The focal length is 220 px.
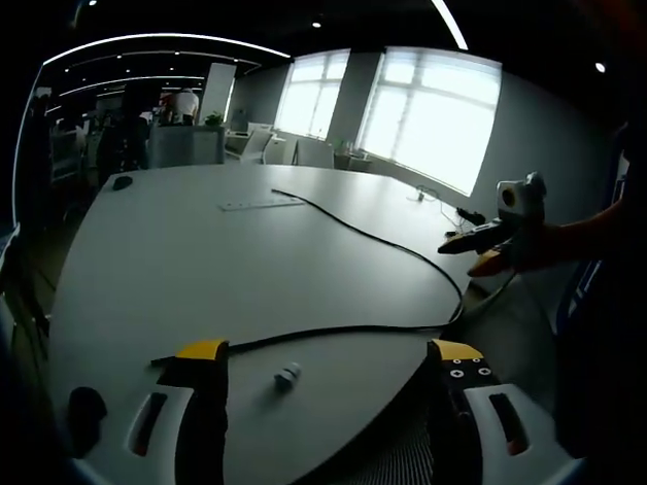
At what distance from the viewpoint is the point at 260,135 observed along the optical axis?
8.233 feet

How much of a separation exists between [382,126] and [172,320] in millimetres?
3180

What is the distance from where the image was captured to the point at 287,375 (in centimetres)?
21.3

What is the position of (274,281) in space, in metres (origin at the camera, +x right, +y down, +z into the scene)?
(-0.085, 0.068, 0.368)

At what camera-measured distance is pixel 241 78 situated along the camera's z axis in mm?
5664

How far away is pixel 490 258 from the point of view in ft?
0.721

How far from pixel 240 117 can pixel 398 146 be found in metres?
5.252

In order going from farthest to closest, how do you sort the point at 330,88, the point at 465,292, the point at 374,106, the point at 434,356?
the point at 330,88 > the point at 374,106 > the point at 465,292 > the point at 434,356

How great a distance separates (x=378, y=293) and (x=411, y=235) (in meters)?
0.420

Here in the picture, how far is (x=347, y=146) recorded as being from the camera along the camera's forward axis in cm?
313.1

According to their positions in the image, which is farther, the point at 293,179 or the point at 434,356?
the point at 293,179

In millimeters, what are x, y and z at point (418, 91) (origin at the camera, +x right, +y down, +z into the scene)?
(1216, -1965, 2110)

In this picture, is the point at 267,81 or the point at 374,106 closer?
the point at 374,106

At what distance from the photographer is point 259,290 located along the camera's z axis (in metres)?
0.337

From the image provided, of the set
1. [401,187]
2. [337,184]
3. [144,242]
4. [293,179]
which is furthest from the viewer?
[401,187]

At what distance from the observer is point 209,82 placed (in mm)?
4548

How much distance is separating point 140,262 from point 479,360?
0.470m

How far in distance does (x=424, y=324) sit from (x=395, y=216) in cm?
61.7

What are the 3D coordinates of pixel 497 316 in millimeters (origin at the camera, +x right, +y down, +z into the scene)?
(315, 134, 285)

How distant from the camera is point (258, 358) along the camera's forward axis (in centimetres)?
23.1

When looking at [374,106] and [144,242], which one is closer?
[144,242]

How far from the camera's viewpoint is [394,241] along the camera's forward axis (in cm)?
65.3

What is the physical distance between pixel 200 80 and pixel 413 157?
21.408 feet
